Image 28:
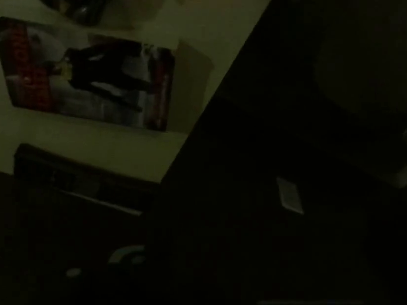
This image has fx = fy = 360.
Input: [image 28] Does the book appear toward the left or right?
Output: Left.
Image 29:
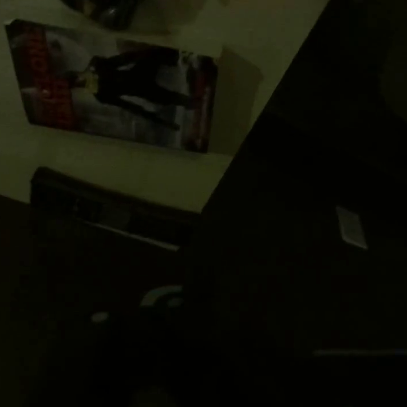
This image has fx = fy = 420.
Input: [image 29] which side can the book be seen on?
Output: Left.
